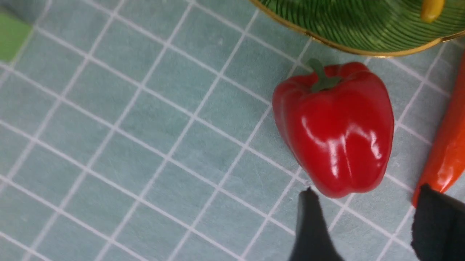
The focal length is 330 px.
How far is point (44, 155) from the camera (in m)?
0.258
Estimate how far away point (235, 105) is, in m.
0.264
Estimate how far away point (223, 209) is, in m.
0.264
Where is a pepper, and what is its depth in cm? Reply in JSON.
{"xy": [333, 109], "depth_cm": 19.9}
